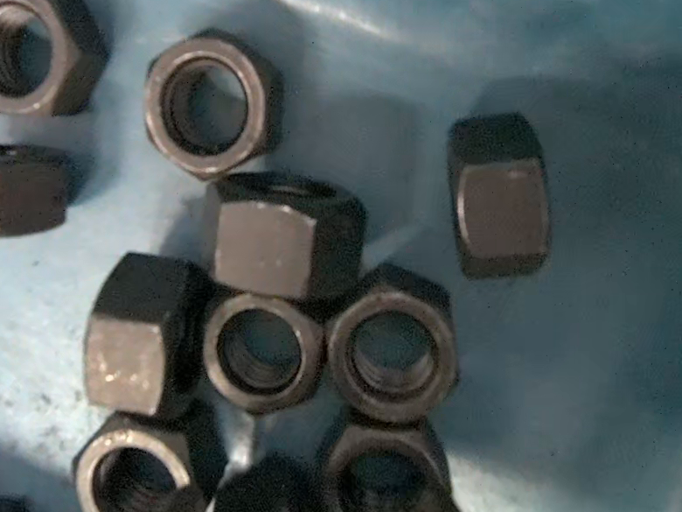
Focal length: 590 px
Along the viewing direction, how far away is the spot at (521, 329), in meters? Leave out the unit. 0.103
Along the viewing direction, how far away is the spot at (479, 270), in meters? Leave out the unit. 0.088
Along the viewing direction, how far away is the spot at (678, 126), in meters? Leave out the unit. 0.094
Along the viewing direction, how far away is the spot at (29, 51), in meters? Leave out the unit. 0.098
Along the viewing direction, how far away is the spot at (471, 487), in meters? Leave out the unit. 0.111
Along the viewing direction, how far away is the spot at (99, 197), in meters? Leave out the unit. 0.104
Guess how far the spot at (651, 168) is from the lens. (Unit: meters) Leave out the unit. 0.096
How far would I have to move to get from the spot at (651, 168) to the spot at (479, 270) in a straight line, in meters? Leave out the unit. 0.033
